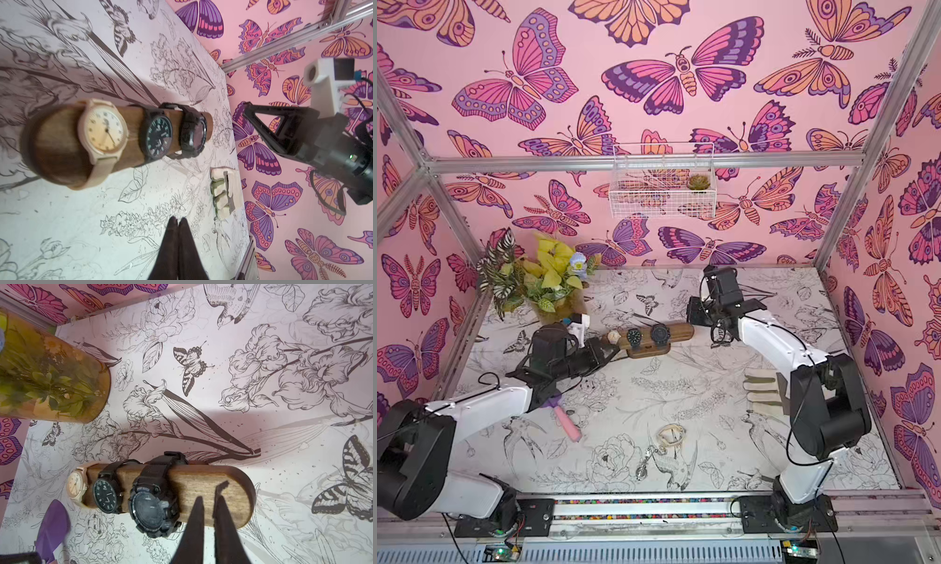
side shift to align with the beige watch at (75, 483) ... left: 173 millimetres
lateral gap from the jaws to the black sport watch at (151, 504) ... left: 55 millimetres
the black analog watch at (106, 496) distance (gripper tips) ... 163 millimetres
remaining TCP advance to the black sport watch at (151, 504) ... 44 millimetres
